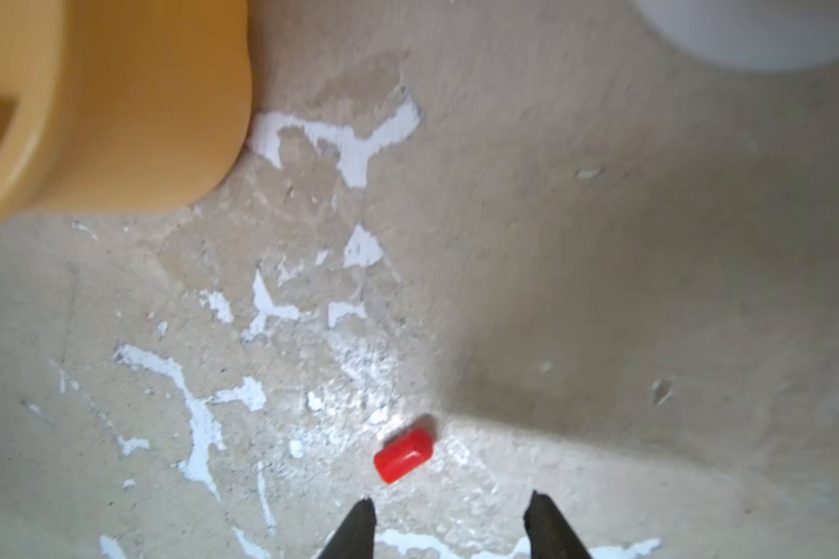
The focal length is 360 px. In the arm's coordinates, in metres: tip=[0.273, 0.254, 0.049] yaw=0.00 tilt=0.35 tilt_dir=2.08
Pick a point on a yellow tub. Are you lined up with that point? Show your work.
Yellow tub: pixel (97, 96)
Going straight down, the gripper lands at: (471, 445)
Gap right in the image ≈ -0.066 m
Gap up in the image ≈ 0.093 m
Image right, in the arm's axes = (cos(yaw), sin(yaw)) = (cos(0.00), sin(0.00)) = (1.000, 0.000)
Image up, in the arm's axes = (-sin(yaw), cos(yaw)) = (0.000, 1.000)
Move = gap right × image right + gap up × image up = -0.066 × (1.000, 0.000) + 0.093 × (0.000, 1.000) = (-0.066, 0.093) m
New position = tip + move = (0.273, 0.254) + (-0.066, 0.093) = (0.207, 0.347) m
Distance to move = √((-0.066)² + 0.093²) = 0.114 m
Lined up (within 0.02 m)? 0.114 ≥ 0.02, so no
